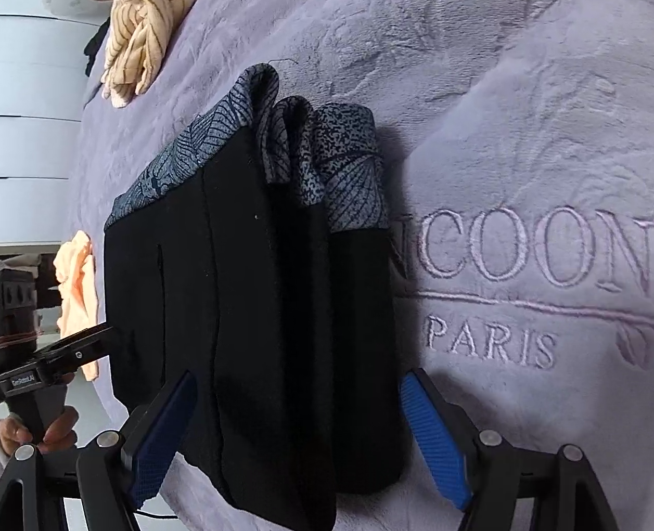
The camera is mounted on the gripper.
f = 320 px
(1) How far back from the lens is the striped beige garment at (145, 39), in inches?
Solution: ~12.7 in
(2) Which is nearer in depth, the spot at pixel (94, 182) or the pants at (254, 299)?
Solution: The pants at (254, 299)
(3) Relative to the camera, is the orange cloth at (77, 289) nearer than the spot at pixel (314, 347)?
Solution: No
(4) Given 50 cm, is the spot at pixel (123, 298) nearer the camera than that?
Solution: Yes
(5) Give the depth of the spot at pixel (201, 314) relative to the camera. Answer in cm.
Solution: ~13.4 cm
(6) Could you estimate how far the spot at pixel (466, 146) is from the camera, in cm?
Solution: ~11.3 cm
